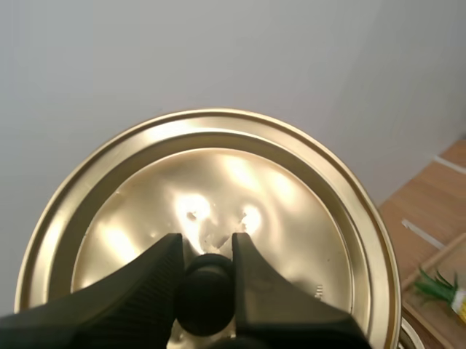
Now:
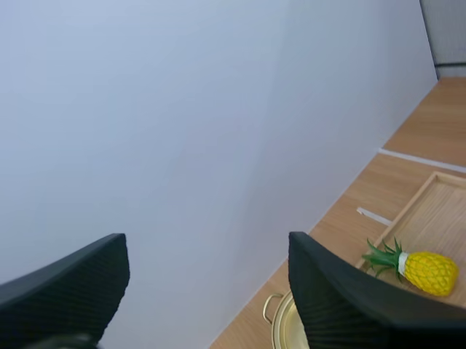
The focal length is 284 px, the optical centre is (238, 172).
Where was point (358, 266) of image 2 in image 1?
[402, 286]
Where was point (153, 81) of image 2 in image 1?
[221, 56]
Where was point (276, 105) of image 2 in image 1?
[347, 99]
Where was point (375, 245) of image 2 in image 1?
[424, 270]
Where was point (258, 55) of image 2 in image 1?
[343, 37]
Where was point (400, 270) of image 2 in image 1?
[453, 306]
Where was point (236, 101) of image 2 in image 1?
[306, 90]
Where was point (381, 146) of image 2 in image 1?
[438, 154]
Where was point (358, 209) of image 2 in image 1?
[403, 222]
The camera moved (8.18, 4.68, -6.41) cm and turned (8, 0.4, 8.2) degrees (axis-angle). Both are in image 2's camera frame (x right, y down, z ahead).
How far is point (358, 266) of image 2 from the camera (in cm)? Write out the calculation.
Same point in image 1: (402, 286)
Lens distortion: small
Corrected for the turn = (402, 286) rotated by (-8, -0.4, -8.2) degrees = (428, 308)
Parallax in x = 428 - 358 = 70 px
Pixels from centre = 428 - 238 = 190 px
Depth = (focal length * move right - pixels from centre * move ahead) / parallax = (284 * 8.18 - 190 * (-6.41)) / 70 = (2323.12 - (-1217.9)) / 70 = 3541.02 / 70 = 50.6 cm
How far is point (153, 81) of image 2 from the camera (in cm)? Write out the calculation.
Same point in image 1: (221, 56)
Lens distortion: small
Corrected for the turn = (221, 56) rotated by (-8, -0.4, -8.2) degrees = (207, 103)
Parallax in x = 207 - 153 = 54 px
Pixels from centre = 207 - 238 = -31 px
Depth = (focal length * move right - pixels from centre * move ahead) / parallax = (284 * 8.18 - (-31) * (-6.41)) / 54 = (2323.12 - 198.71) / 54 = 2124.41 / 54 = 39.3 cm
